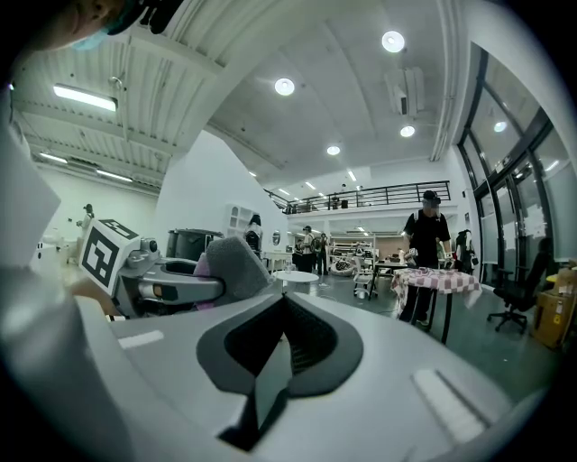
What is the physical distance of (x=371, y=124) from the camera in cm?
387.9

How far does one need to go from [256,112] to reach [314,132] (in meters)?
2.390

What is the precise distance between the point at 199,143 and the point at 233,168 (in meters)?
1.178

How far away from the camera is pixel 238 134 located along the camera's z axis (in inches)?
208.50

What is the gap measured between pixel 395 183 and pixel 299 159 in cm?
457.0

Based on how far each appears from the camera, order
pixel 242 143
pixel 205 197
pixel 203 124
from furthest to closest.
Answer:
1. pixel 242 143
2. pixel 205 197
3. pixel 203 124

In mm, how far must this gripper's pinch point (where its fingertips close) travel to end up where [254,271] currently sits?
63

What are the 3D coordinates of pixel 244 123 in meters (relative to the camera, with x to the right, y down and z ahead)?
(-1.652, -4.191, 4.678)

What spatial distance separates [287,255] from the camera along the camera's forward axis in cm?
451.0

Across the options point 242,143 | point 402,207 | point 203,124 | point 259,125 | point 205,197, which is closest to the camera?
point 203,124

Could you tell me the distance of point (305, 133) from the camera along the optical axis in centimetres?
496.8

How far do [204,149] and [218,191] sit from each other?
3.439 feet

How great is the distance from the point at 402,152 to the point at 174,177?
7.366m

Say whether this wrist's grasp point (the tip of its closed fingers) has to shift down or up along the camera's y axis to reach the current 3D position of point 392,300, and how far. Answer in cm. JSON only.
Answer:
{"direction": "down", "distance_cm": 141.1}

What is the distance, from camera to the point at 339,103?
345.9cm

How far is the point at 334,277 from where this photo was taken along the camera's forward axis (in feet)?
14.756

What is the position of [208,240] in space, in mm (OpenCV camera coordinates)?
(-1096, 208, 1800)

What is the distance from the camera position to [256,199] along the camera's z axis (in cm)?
419.7

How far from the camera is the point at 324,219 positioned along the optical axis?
5.965 m

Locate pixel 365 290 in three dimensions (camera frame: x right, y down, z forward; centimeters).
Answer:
(171.6, 137.3, 252.1)

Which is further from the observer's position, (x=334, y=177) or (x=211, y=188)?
(x=334, y=177)

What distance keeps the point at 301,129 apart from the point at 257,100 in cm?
203.1

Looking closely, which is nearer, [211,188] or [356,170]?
[211,188]

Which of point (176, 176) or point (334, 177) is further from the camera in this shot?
point (334, 177)

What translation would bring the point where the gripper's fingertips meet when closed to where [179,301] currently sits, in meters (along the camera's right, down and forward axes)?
(-0.113, 0.033, 0.014)

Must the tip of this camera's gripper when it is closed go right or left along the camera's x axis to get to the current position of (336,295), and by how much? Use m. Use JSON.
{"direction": "right", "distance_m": 1.087}

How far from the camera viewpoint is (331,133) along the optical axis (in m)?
4.742
